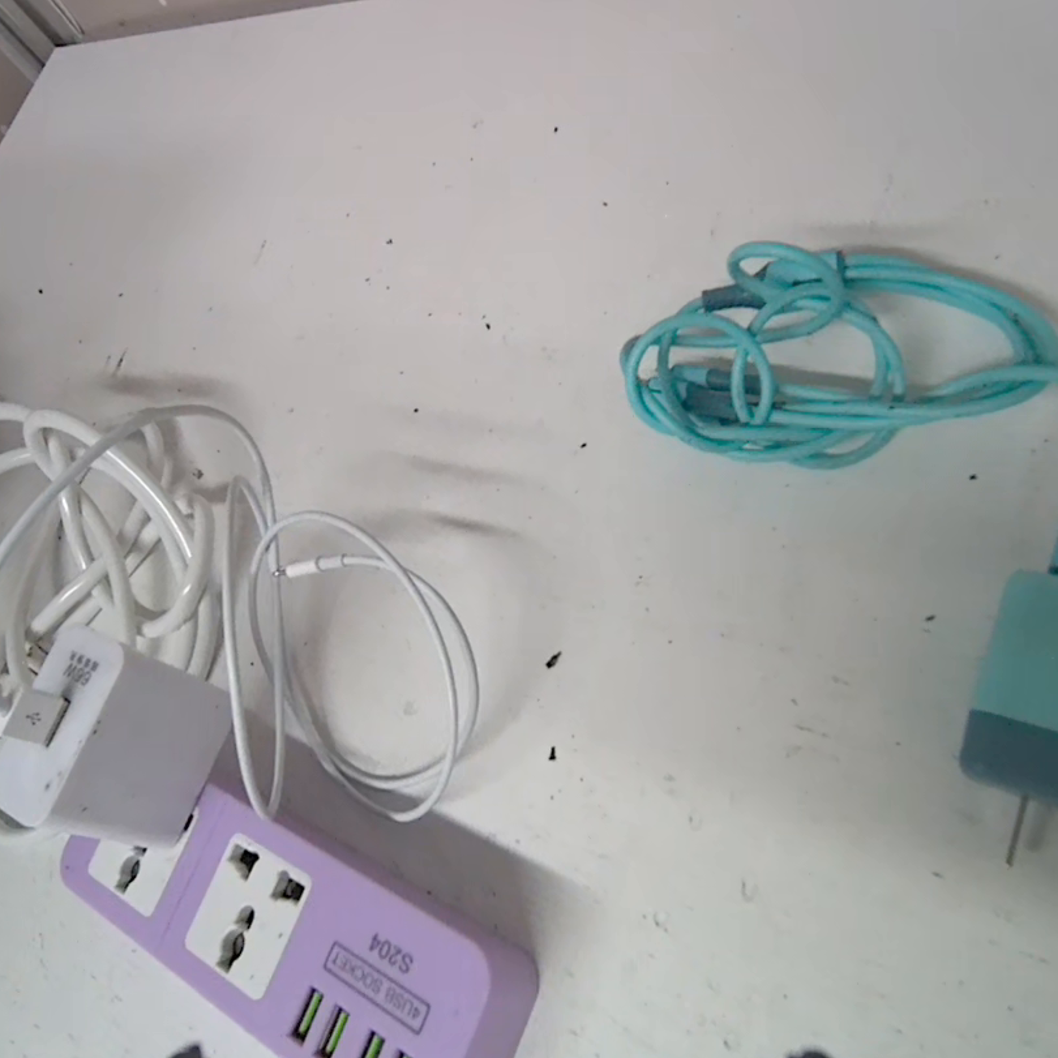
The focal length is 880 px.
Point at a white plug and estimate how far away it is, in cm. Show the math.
Pixel: (115, 727)
Endpoints: (12, 707), (200, 792)
Span in pixels = √((200 − 12)² + (792 − 707)²) = 206 px
Actual span ≈ 5.9 cm
Depth = focal length × actual span ÷ span in pixels = 880 × 5.9 ÷ 206 = 25.2 cm
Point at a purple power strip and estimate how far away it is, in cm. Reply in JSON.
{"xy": [385, 993], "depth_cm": 22.8}
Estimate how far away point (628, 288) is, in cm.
31.7
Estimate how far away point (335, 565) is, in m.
0.32
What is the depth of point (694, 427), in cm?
25.7
